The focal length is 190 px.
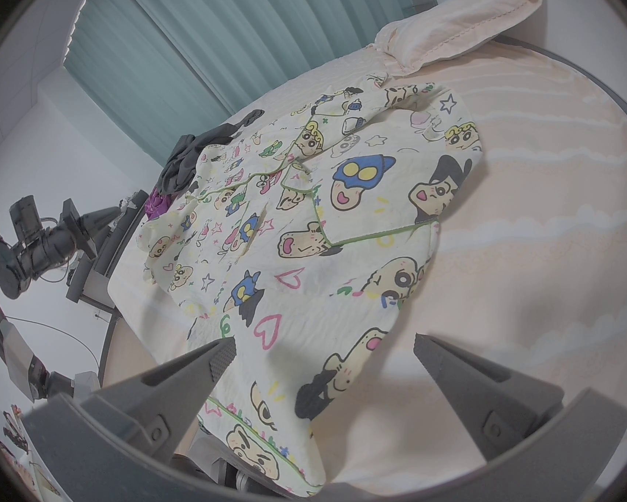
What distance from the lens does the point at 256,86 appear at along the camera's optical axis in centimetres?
121.3

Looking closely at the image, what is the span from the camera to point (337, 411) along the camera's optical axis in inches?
3.67

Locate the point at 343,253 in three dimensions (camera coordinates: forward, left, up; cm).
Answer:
(13.1, -2.1, -0.2)

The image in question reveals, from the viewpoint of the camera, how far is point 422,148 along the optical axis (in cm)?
14.2

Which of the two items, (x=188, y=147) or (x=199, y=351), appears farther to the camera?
(x=188, y=147)

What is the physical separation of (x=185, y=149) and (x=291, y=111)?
1.381 ft

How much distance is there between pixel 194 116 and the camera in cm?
148.9

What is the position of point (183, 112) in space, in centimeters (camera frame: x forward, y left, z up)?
(144.8, 137.4, 141.6)

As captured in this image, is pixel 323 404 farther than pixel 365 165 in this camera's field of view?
No

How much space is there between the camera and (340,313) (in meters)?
0.105

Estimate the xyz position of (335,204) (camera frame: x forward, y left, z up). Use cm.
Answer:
(14.1, -1.7, 3.6)

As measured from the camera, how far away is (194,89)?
121.8 centimetres

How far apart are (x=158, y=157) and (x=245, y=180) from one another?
9.532 ft

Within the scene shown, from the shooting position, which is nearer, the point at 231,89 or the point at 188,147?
the point at 188,147

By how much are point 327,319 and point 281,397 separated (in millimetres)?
50

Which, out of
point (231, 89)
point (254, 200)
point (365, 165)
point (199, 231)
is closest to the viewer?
point (365, 165)

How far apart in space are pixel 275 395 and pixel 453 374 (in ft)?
0.283

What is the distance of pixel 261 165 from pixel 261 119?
0.404 metres

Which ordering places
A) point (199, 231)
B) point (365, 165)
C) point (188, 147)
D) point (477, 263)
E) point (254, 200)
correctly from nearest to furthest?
1. point (477, 263)
2. point (365, 165)
3. point (254, 200)
4. point (199, 231)
5. point (188, 147)

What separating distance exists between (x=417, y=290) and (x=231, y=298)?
0.148m

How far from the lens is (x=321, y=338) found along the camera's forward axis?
0.339 feet

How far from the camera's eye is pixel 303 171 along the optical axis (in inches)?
8.10

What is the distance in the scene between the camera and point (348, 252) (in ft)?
0.428
